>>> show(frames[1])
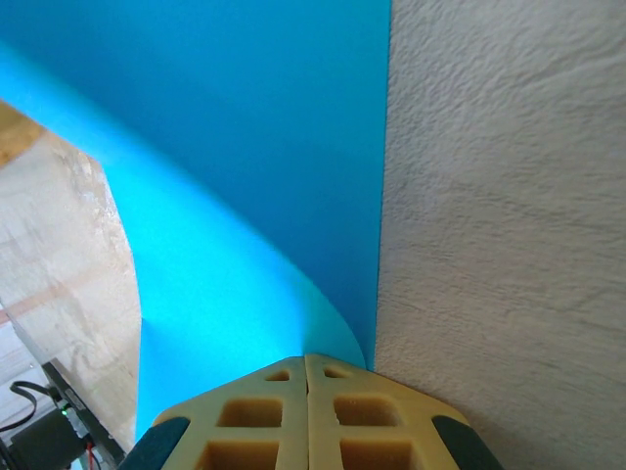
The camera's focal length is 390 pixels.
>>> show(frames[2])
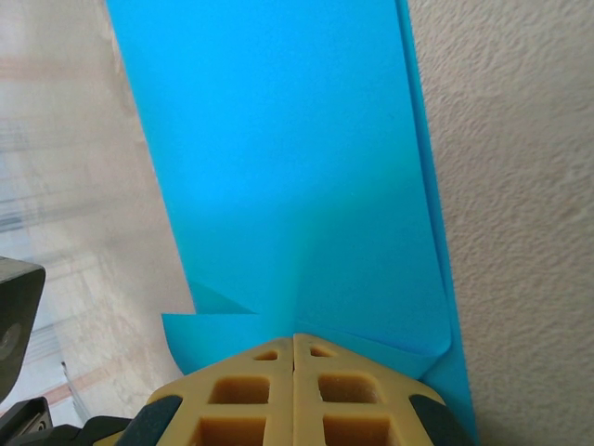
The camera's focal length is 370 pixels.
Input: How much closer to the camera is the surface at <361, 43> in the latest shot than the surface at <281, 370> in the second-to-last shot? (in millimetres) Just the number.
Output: 22
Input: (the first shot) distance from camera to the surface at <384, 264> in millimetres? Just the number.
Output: 65
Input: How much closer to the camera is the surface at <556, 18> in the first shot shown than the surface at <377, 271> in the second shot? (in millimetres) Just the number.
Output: 33
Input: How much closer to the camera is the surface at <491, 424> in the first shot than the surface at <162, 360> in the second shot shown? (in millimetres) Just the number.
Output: 121
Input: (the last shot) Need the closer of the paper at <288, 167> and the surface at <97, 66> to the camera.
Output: paper at <288, 167>
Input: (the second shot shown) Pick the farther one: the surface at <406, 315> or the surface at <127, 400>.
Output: surface at <127, 400>
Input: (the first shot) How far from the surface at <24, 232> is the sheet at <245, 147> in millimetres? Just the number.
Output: 255
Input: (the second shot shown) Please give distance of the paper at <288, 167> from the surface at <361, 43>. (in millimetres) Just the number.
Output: 30
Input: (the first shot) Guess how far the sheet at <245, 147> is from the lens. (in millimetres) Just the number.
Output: 73
